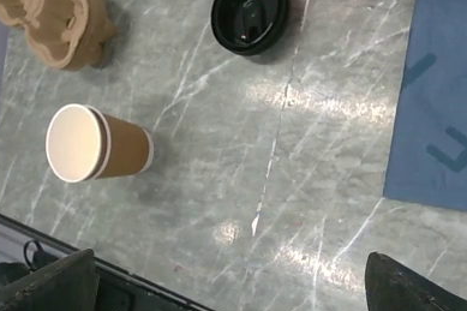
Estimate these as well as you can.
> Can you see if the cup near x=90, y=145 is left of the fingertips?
Yes
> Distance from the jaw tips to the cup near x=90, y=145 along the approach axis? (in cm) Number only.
30.2
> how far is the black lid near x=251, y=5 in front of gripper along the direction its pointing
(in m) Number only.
0.416
